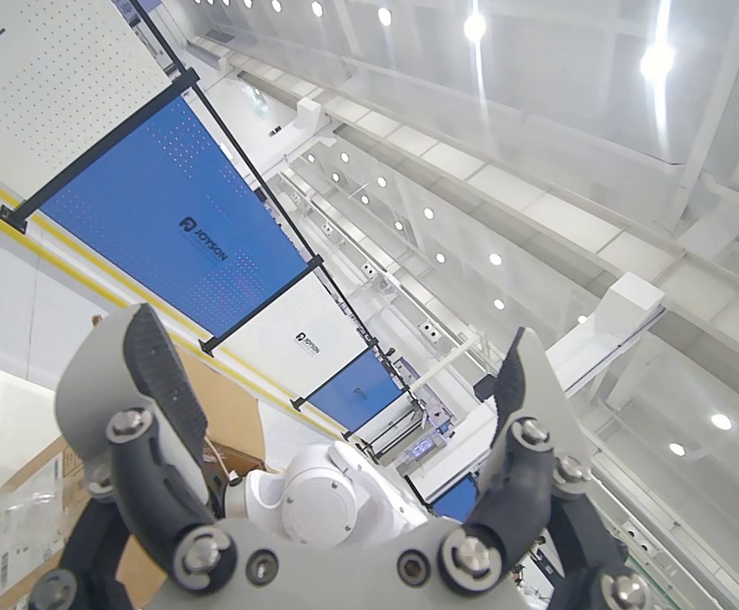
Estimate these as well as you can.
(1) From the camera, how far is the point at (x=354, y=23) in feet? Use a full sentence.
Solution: The distance from the camera to the point at (x=354, y=23) is 29.8 ft.
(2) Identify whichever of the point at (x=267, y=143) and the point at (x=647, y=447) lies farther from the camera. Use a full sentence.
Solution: Between the point at (x=267, y=143) and the point at (x=647, y=447), the greater distance from the camera belongs to the point at (x=267, y=143).
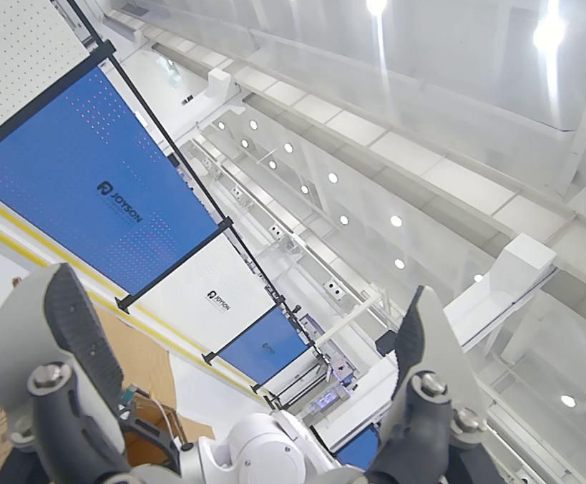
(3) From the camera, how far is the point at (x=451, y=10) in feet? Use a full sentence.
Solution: The distance from the camera to the point at (x=451, y=10) is 24.1 ft.
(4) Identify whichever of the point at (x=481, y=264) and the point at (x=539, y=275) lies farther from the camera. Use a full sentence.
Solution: Between the point at (x=481, y=264) and the point at (x=539, y=275), the greater distance from the camera belongs to the point at (x=481, y=264).
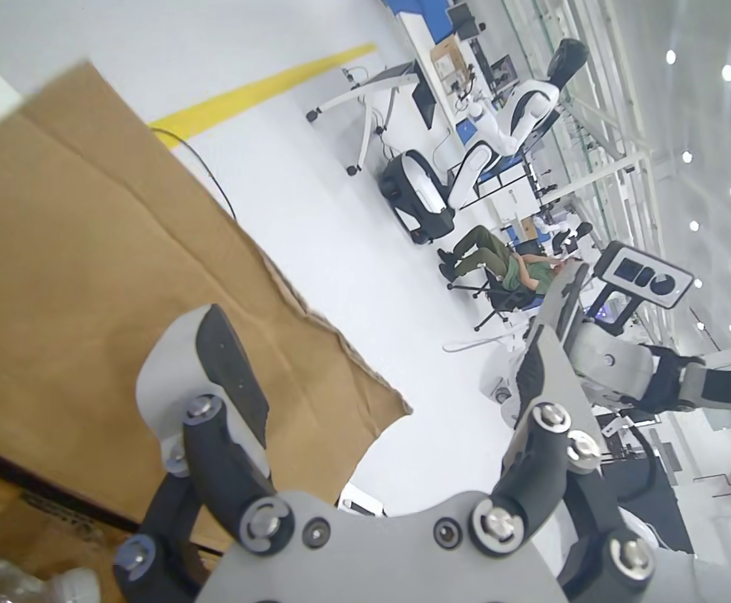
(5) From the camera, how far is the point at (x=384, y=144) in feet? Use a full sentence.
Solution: The distance from the camera to the point at (x=384, y=144) is 9.2 ft.
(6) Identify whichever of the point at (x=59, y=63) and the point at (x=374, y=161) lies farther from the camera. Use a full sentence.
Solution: Between the point at (x=59, y=63) and the point at (x=374, y=161), the greater distance from the camera belongs to the point at (x=374, y=161).
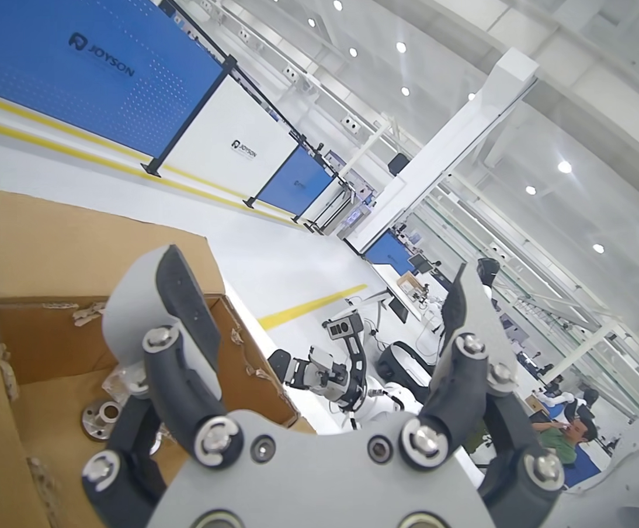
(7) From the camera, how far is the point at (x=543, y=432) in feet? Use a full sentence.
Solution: The distance from the camera to the point at (x=543, y=432) is 8.1 ft.
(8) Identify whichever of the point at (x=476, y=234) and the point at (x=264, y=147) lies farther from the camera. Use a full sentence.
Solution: Between the point at (x=476, y=234) and the point at (x=264, y=147), the greater distance from the camera belongs to the point at (x=476, y=234).
